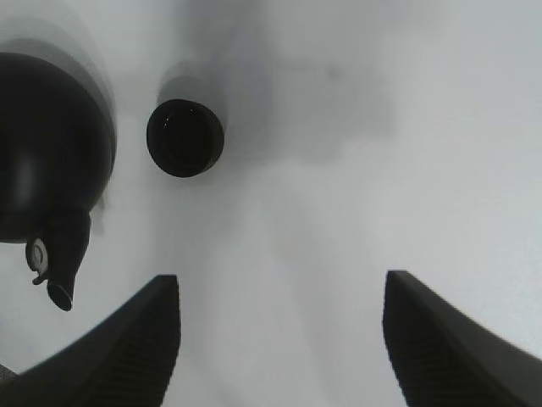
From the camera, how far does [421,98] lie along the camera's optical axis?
0.833 ft

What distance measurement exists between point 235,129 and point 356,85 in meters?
0.084

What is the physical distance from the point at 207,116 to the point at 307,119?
0.214 feet

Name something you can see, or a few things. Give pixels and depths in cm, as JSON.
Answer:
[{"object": "cup", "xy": [185, 138], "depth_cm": 29.2}, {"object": "kettle", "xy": [47, 144], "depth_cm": 23.7}]

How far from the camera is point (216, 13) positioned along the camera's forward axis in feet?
0.921

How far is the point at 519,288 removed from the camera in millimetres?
256

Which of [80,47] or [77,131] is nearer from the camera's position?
[77,131]

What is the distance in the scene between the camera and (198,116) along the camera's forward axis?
0.281m

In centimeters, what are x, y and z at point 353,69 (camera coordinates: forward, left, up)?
(26.2, -5.1, 7.4)

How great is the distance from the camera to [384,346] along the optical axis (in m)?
0.284

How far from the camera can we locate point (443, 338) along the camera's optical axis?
0.083 meters

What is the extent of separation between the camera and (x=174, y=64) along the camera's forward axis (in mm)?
295

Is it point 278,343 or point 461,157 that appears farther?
point 278,343

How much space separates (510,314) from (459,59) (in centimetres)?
15.5

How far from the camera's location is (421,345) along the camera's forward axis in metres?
0.094

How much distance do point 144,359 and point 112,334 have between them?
11 mm

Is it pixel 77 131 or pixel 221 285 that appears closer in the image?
pixel 77 131

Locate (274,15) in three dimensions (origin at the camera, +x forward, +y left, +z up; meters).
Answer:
(0.270, -0.002, 0.110)
